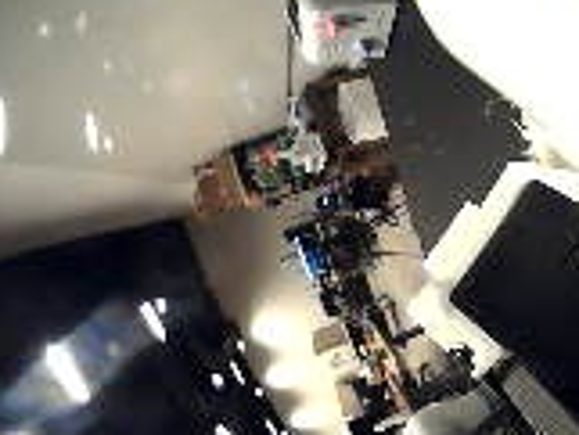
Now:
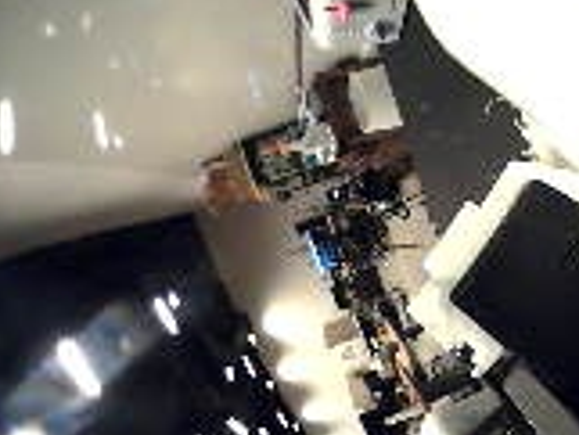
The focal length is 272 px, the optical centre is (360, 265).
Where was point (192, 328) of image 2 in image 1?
[183, 334]
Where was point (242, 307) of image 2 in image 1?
[231, 313]
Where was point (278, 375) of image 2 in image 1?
[267, 382]
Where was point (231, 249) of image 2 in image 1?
[221, 255]
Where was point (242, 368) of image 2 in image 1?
[231, 375]
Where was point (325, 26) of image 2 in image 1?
[314, 41]
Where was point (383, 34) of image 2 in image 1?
[369, 50]
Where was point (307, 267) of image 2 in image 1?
[297, 274]
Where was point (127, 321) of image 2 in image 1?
[119, 325]
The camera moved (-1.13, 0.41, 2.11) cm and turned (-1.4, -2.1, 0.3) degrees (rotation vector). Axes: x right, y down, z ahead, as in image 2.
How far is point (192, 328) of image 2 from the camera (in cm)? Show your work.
In image 1: (183, 334)
Lens distortion: too large to triangulate
Depth ≈ 453.2 cm
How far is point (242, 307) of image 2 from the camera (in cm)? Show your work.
In image 1: (231, 313)
Lens distortion: too large to triangulate
Depth ≈ 627.4 cm
